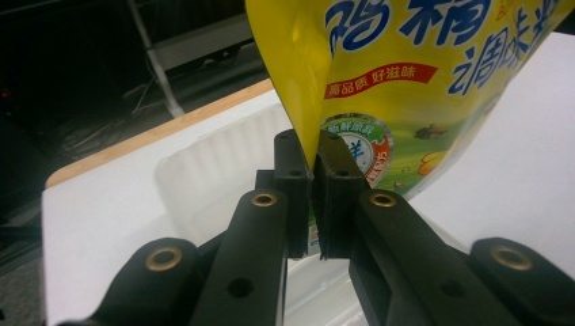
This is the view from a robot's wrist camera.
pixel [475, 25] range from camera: 3.9 inches
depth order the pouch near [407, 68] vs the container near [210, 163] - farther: the container
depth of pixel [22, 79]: 56.3 inches
